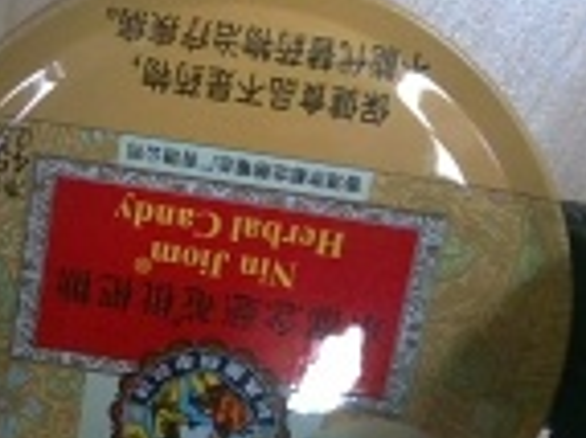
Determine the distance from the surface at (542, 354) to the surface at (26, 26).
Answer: ~2 inches
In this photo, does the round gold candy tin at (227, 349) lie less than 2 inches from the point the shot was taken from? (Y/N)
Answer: N
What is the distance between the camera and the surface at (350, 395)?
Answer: ~3 inches
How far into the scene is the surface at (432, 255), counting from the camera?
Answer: ~3 inches
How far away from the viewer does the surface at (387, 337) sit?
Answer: ~3 inches
